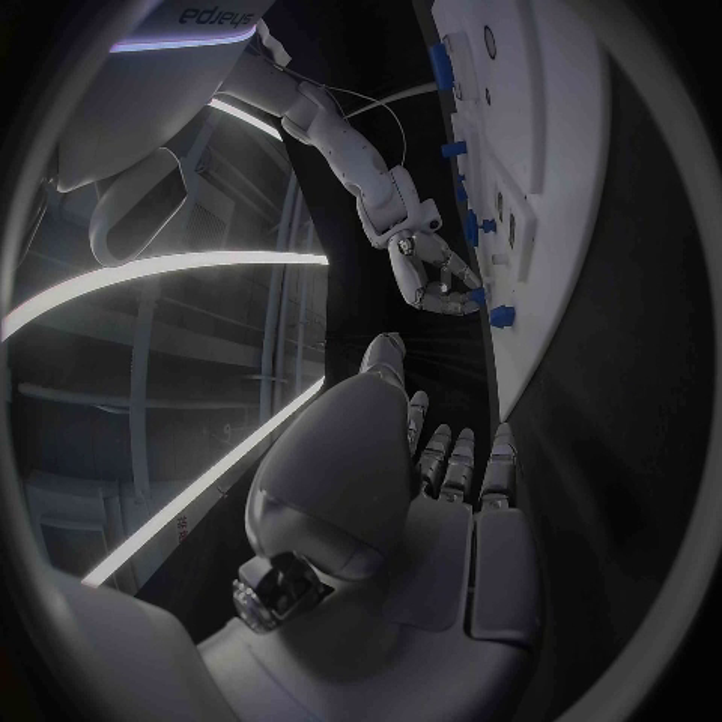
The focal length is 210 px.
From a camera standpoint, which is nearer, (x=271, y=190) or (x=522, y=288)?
(x=522, y=288)

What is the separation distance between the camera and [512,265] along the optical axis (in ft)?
0.45

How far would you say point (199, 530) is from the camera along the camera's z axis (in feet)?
2.00

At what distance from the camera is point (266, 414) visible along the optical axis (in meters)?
2.08

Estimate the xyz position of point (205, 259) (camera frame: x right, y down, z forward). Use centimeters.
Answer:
(-118.9, -63.5, 118.9)

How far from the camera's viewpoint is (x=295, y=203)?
7.739 feet

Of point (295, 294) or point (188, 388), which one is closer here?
point (188, 388)

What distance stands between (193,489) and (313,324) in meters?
1.92

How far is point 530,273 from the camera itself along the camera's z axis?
11.9cm

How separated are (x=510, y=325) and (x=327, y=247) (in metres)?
1.70

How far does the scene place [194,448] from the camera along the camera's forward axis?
1577 millimetres

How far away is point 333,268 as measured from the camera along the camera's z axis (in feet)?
5.35

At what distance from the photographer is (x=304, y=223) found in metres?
2.43

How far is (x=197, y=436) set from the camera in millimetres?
1607

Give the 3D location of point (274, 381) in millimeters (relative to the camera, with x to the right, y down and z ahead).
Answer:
(-994, 143, 2147)

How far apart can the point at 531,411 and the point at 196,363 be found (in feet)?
7.51

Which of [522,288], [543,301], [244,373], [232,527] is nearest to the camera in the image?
[543,301]

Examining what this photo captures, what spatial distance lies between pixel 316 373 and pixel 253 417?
34.53 inches

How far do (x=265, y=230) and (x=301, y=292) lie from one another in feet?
3.14

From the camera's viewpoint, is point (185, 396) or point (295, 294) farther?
point (295, 294)

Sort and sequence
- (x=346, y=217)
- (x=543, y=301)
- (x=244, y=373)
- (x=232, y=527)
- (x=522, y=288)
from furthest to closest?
(x=244, y=373) > (x=346, y=217) > (x=232, y=527) > (x=522, y=288) > (x=543, y=301)

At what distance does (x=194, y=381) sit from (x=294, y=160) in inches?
71.29

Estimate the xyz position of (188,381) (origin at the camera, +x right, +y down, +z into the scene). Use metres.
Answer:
(-1.671, 0.123, 1.535)
